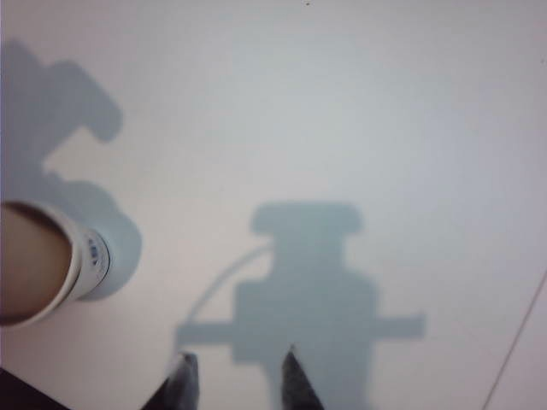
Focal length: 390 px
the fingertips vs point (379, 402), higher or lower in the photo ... Higher.
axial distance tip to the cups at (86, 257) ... 127 millimeters.
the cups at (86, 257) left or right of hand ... Left.
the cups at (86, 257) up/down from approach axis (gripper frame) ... 75 millimeters down.
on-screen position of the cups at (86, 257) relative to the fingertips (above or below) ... Above.
